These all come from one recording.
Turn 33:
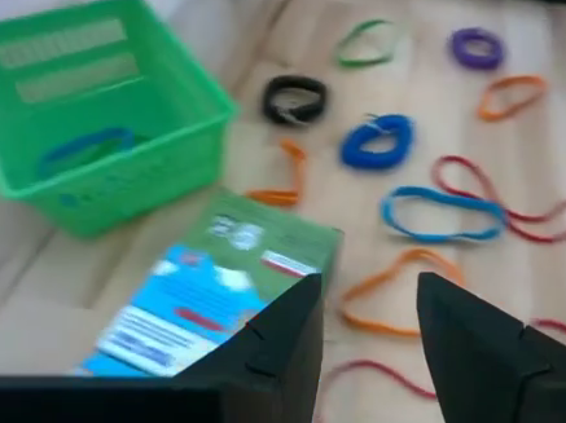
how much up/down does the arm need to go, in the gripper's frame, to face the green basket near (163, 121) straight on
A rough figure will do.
2 cm up

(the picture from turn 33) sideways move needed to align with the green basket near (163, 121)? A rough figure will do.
13 cm to the left

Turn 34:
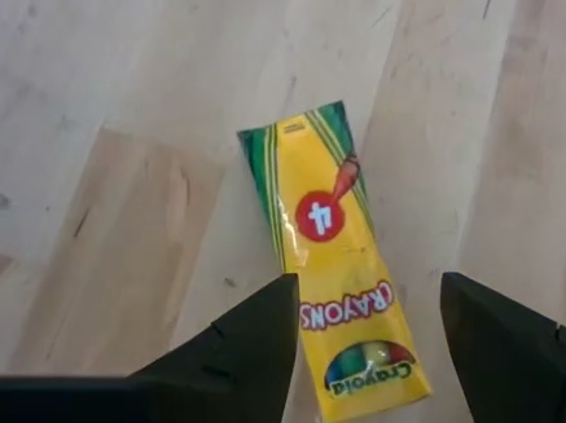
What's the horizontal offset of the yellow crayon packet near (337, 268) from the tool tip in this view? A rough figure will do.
1 cm to the left

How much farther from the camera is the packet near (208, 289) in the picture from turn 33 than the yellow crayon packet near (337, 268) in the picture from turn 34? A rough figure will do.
6 cm

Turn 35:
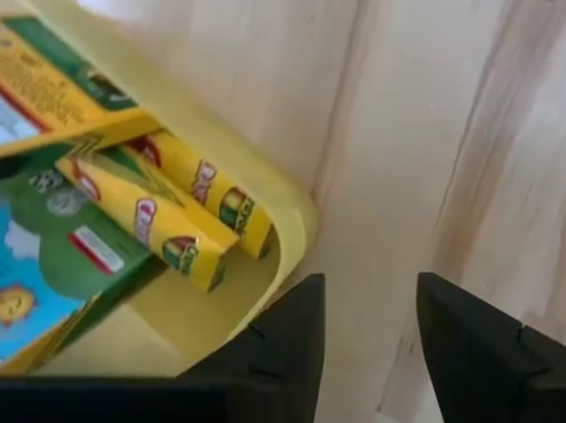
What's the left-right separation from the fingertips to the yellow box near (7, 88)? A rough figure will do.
12 cm to the left

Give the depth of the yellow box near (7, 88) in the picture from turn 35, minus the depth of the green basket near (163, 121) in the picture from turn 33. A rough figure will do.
-15 cm

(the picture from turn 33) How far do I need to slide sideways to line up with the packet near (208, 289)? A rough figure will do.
7 cm to the left

